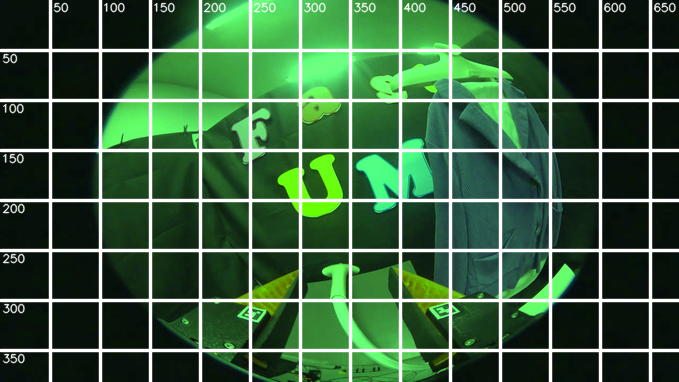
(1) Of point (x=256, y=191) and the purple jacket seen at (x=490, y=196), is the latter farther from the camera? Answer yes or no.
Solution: No.
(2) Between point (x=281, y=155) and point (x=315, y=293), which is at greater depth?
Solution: Point (x=281, y=155).
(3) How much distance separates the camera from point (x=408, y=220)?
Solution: Approximately 83.2 cm.
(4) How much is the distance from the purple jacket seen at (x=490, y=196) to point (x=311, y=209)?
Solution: Approximately 74.5 cm.
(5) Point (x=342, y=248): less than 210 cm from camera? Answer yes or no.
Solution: Yes.
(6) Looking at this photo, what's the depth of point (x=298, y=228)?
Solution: Approximately 84.1 cm.
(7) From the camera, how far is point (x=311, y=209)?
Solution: Approximately 83.8 cm.
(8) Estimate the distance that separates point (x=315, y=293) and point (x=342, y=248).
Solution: Approximately 48.3 cm.
